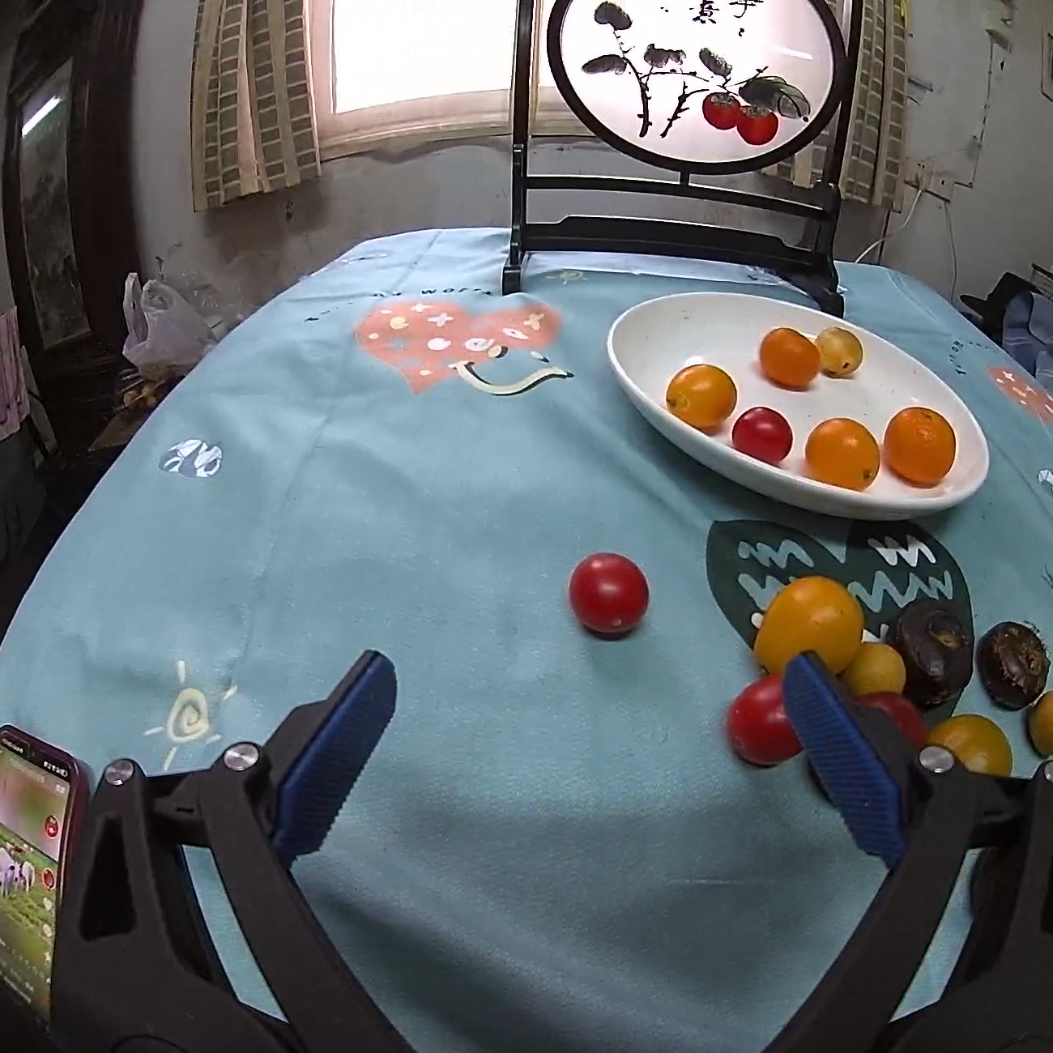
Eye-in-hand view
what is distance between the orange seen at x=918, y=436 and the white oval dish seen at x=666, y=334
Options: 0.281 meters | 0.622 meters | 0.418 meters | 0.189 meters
0.189 meters
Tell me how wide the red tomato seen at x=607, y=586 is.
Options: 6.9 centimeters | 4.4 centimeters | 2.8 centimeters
2.8 centimeters
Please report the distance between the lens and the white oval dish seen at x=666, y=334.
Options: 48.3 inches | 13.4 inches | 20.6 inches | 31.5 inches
13.4 inches
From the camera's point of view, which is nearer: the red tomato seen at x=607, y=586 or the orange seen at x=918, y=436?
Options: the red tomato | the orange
the red tomato
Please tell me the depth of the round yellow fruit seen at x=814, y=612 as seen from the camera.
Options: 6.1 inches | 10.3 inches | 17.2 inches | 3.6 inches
6.1 inches
